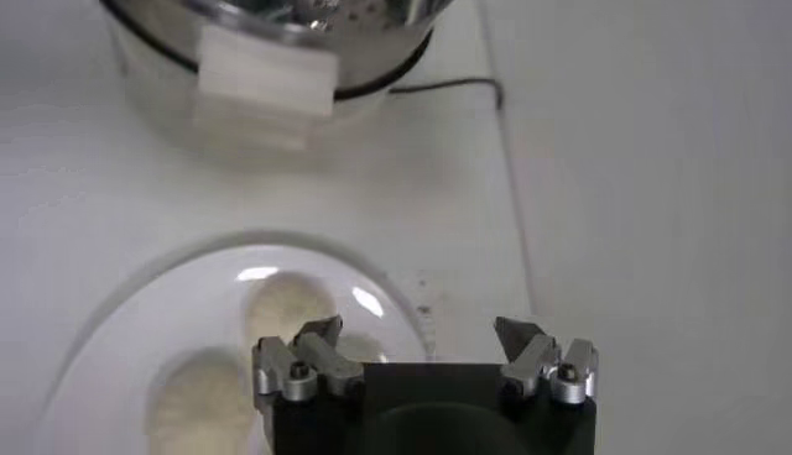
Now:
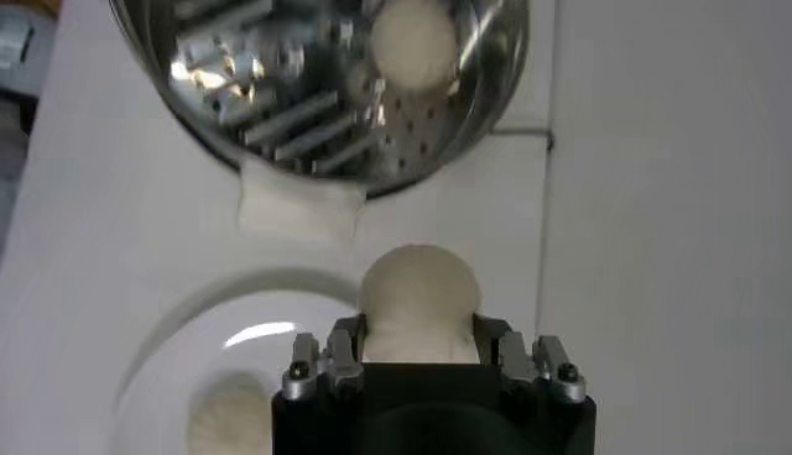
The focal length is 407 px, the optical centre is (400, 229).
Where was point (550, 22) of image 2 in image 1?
out of view
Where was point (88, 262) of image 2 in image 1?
[27, 165]
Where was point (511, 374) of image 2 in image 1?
on the gripper
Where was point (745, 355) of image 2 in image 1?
out of view
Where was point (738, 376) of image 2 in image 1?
out of view
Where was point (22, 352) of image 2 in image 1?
out of view
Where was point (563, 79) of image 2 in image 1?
out of view
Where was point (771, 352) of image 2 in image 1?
out of view
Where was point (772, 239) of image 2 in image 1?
out of view
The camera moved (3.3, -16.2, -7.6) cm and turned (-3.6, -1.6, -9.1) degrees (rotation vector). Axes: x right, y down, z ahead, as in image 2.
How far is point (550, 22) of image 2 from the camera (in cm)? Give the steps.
Same point in image 1: out of view, so can't triangulate
Depth: about 64.7 cm
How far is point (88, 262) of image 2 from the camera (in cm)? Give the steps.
Same point in image 1: (27, 165)
Lens distortion: small
Corrected for the turn = (27, 165) rotated by (3.6, 1.6, 9.1) degrees = (58, 83)
Parallax in y = 83 - 262 = -179 px
Pixels from centre = 83 - 229 = -146 px
Depth = (focal length * move down - pixels from centre * move ahead) / parallax = (407 * (-16.2) - (-146) * (-7.6)) / (-179) = (-6593.4 - 1109.6) / (-179) = -7703 / (-179) = 43.0 cm
